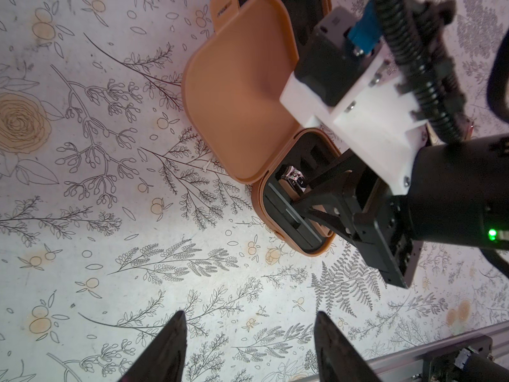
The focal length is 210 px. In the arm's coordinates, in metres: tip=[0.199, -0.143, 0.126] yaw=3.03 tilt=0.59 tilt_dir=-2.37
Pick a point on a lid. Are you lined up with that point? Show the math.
Lid: at (238, 70)
Where the gripper would land: (205, 252)
Offset right in the picture ≈ 0.016 m
Offset up in the picture ≈ 0.138 m
Picture right, in the arm's axes = (cos(yaw), sin(yaw)) = (cos(3.03), sin(3.03)) = (-0.994, 0.111)
Picture up, in the arm's axes = (-sin(yaw), cos(yaw)) = (-0.111, -0.994)
Move = offset right * picture right + offset up * picture up = 0.016 * (-0.994, 0.111) + 0.138 * (-0.111, -0.994) = (-0.031, -0.135) m
Target = tip + move = (0.199, -0.143) + (-0.031, -0.135) = (0.168, -0.278) m
Distance to move = sqrt((-0.031)^2 + (-0.135)^2) = 0.139 m
Lined up (within 0.02 m)? 0.139 >= 0.02, so no
